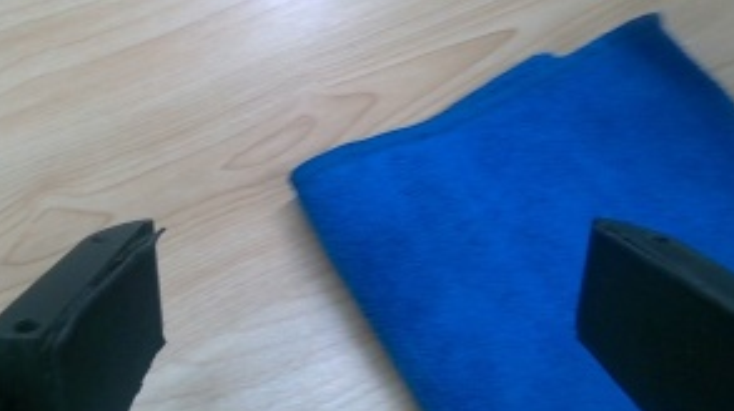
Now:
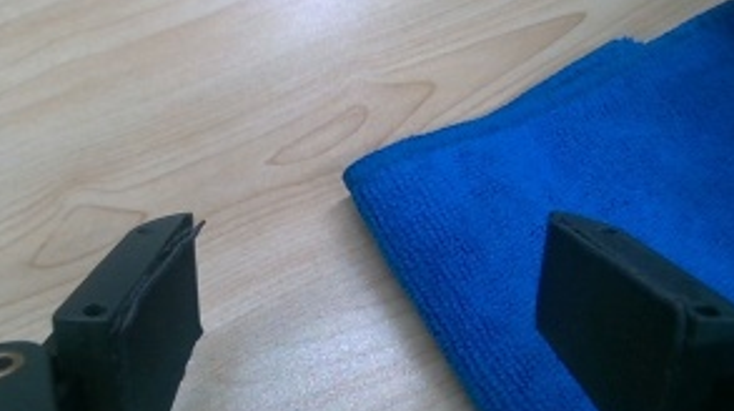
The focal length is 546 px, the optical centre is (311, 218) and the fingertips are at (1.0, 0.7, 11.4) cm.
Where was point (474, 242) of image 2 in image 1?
[403, 234]
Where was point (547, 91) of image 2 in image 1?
[475, 101]
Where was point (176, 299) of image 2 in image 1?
[129, 309]
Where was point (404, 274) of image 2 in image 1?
[340, 264]
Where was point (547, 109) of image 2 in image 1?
[474, 116]
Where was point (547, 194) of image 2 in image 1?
[472, 193]
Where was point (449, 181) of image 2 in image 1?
[382, 182]
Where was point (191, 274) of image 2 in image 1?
[149, 278]
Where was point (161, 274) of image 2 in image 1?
[108, 285]
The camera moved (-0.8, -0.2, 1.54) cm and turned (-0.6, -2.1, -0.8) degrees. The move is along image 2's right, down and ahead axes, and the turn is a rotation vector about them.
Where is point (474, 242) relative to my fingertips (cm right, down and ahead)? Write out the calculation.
In image 1: (403, 234)
Lens distortion: small
Corrected for the turn = (403, 234) rotated by (0.6, 2.1, 0.8) degrees = (423, 230)
Disparity in x = 423 - 474 = -51 px
Pixels from centre = 423 - 311 = 112 px
Depth = (focal length * move right - pixels from centre * move ahead) / disparity = (546 * (-0.8) - 112 * 1.54) / (-51) = (-436.8 - 172.48) / (-51) = -609.28 / (-51) = 11.9 cm
Right of the camera = (x - centre x) * depth / focal length = (474 - 311) * 11.9 / 546 = 3.6 cm
Down from the camera = (y - centre y) * depth / focal length = (242 - 218) * 11.9 / 546 = 0.5 cm
From the fingertips = (right, down, depth) - fingertips = (3.6, 0.5, 11.9) - (1.0, 0.7, 11.4) = (2.6, -0.2, 0.5) cm
Between the fingers? maybe
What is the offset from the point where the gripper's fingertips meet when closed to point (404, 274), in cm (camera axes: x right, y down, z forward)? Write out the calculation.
In image 1: (340, 264)
Lens distortion: small
Corrected for the turn = (340, 264) rotated by (0.6, 2.1, 0.8) degrees = (359, 259)
Disparity in x = 359 - 404 = -45 px
Pixels from centre = 359 - 311 = 48 px
Depth = (focal length * move right - pixels from centre * move ahead) / disparity = (546 * (-0.8) - 48 * 1.54) / (-45) = (-436.8 - 73.92) / (-45) = -510.72 / (-45) = 11.3 cm
Right of the camera = (x - centre x) * depth / focal length = (404 - 311) * 11.3 / 546 = 1.9 cm
Down from the camera = (y - centre y) * depth / focal length = (274 - 218) * 11.3 / 546 = 1.2 cm
From the fingertips = (right, down, depth) - fingertips = (1.9, 1.2, 11.3) - (1.0, 0.7, 11.4) = (0.9, 0.5, -0.1) cm
Between the fingers? yes
